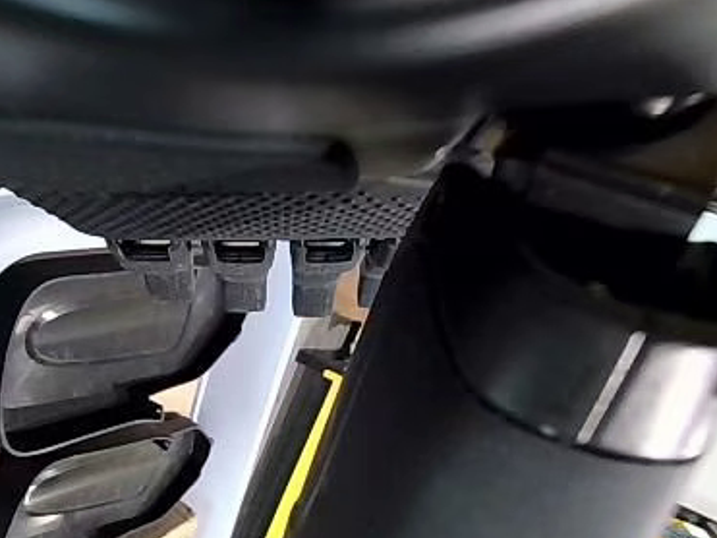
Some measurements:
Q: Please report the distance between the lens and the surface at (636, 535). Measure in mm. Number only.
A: 63
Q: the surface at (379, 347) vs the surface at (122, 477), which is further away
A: surface at (122, 477)
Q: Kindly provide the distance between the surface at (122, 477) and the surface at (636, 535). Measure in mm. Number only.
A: 516
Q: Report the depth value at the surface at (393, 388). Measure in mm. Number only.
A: 65
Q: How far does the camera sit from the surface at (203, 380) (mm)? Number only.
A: 622
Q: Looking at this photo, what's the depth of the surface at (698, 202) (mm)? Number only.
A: 57
